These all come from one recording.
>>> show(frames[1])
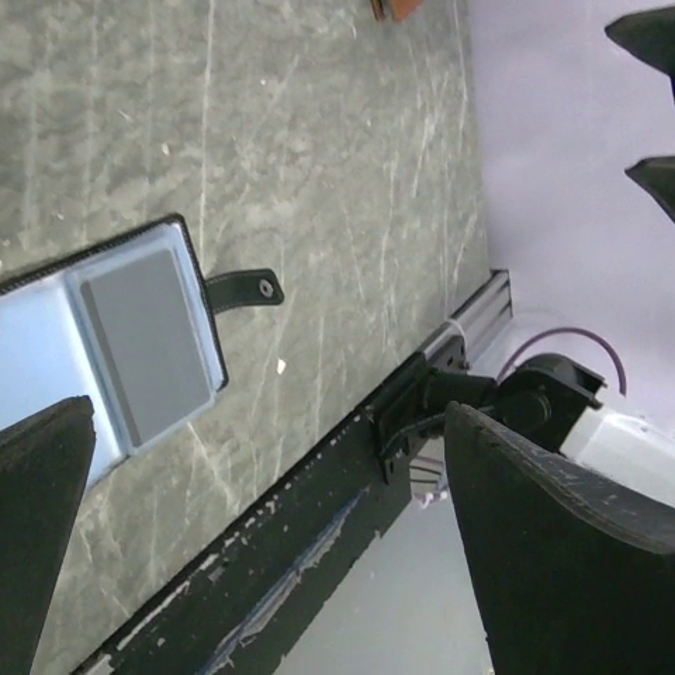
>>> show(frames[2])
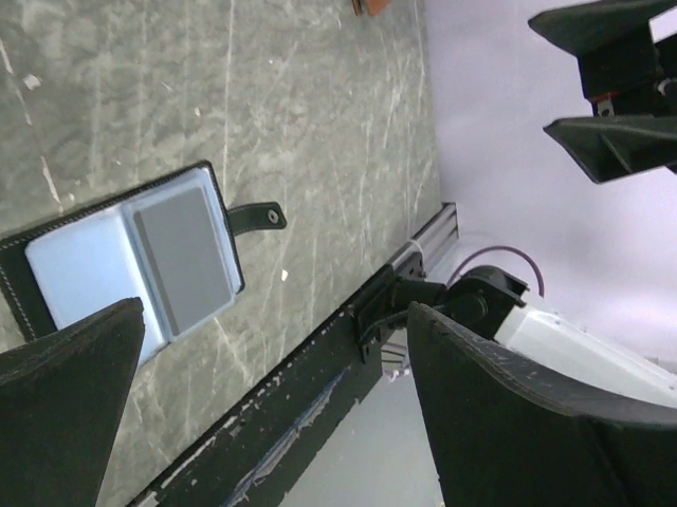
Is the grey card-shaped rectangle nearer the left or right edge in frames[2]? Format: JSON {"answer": "left"}
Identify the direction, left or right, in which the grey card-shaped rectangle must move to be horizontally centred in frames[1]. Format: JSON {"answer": "right"}
